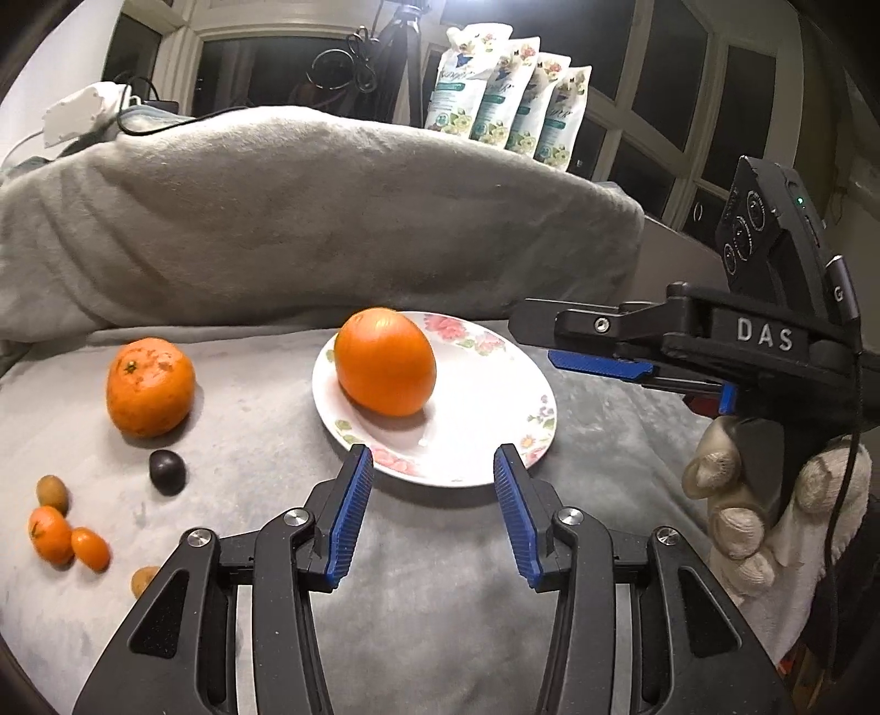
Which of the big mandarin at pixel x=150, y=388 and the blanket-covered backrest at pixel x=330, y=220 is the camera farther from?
the blanket-covered backrest
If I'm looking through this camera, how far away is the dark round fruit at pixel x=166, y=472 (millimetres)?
approx. 147 millimetres
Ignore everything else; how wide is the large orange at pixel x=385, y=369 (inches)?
approx. 2.6 inches
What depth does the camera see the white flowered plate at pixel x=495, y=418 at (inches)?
approx. 10.1 inches
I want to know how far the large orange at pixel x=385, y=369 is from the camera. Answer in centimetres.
approx. 20.3 centimetres
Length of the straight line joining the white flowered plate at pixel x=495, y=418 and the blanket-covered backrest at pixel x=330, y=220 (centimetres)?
approx. 20.5 centimetres
